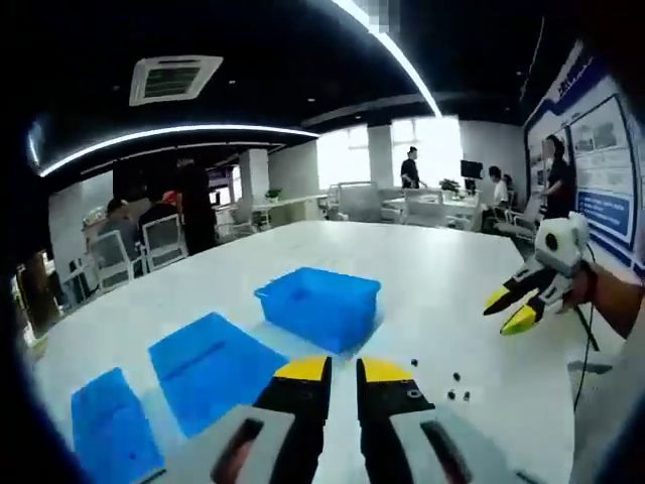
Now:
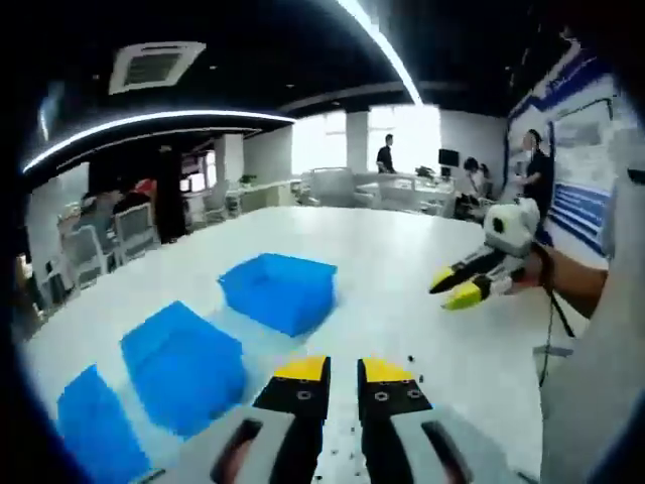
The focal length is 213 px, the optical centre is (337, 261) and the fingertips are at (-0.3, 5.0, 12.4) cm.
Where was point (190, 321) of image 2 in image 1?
[229, 333]
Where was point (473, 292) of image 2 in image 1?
[528, 316]
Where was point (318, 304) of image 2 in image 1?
[363, 320]
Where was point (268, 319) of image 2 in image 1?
[310, 334]
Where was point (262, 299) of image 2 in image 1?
[303, 314]
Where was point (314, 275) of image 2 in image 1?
[358, 291]
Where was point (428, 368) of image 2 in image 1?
[475, 386]
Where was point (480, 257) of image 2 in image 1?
[531, 275]
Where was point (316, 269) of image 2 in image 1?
[360, 285]
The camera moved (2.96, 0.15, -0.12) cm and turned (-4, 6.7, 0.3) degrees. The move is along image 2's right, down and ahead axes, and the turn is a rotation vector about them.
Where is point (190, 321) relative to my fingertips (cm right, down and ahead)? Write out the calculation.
Same point in image 1: (229, 333)
Lens distortion: too large to triangulate
Depth by eye ~ 23.9 cm
Right of the camera ~ -20.6 cm
Down from the camera ~ 8.3 cm
Offset = (right, down, depth) - fingertips = (-20.6, 8.3, 23.9) - (-0.3, 5.0, 12.4) = (-20.3, 3.3, 11.5) cm
Between the fingers? no
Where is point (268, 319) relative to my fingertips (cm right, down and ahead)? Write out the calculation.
Same point in image 1: (310, 334)
Lens distortion: too large to triangulate
Depth by eye ~ 27.5 cm
Right of the camera ~ -9.5 cm
Down from the camera ~ 7.9 cm
Offset = (right, down, depth) - fingertips = (-9.5, 7.9, 27.5) - (-0.3, 5.0, 12.4) = (-9.2, 2.9, 15.1) cm
Between the fingers? no
